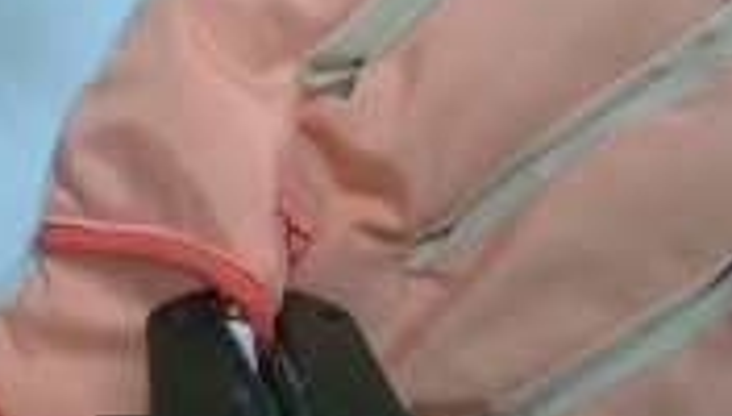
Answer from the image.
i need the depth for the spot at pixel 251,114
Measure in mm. 117 mm
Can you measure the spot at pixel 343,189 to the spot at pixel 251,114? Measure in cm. 1.8 cm
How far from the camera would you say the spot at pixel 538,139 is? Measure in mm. 123 mm
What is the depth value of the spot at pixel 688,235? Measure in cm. 11.3 cm
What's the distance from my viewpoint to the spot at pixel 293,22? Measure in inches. 4.9 in
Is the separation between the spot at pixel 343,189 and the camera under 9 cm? No
